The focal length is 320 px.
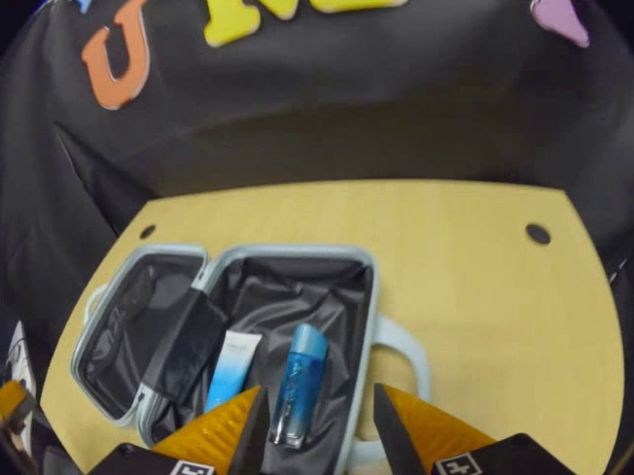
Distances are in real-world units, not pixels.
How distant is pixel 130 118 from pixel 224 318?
1.593ft

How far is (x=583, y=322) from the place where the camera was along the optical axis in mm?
298

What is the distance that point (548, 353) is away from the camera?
28.6 centimetres

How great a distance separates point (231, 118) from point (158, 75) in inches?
7.34

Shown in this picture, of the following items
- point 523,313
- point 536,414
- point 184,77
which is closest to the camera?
point 536,414

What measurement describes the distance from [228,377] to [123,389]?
183 mm

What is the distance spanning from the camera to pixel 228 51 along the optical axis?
486 millimetres

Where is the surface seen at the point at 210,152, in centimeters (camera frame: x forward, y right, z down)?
(62.2, -21.8, -20.9)

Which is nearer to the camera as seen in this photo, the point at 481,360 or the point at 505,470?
the point at 505,470

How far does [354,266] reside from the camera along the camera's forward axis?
384 millimetres

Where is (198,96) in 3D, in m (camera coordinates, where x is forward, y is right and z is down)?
(0.535, -0.221, -0.317)

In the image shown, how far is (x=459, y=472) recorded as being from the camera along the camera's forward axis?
5.9cm

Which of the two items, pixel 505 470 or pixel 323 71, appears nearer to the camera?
pixel 505 470

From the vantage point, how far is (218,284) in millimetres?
399

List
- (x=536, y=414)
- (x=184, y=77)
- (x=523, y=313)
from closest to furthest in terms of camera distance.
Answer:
(x=536, y=414)
(x=523, y=313)
(x=184, y=77)

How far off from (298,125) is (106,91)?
404mm

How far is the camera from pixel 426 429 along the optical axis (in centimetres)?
9.4

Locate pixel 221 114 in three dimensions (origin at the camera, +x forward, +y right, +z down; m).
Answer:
(0.573, -0.184, -0.284)

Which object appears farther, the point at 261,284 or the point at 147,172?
the point at 147,172

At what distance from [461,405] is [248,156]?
62.4 centimetres

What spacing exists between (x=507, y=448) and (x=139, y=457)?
4.64 inches

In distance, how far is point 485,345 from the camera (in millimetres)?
322

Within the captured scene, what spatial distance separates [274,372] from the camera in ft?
1.033
